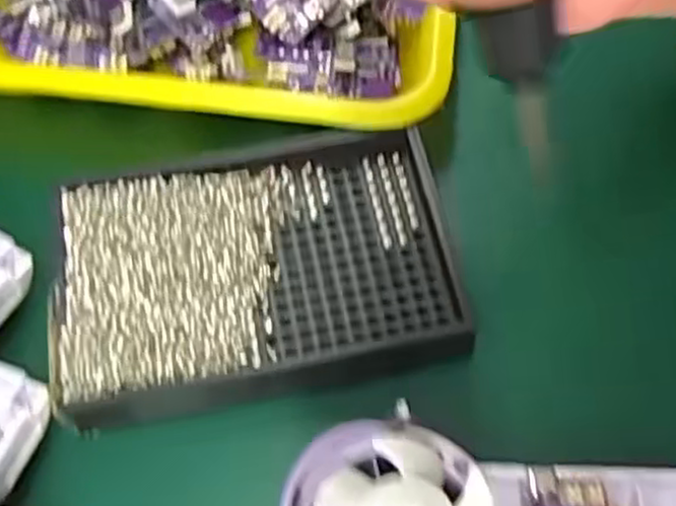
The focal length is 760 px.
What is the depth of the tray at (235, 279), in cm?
27.0
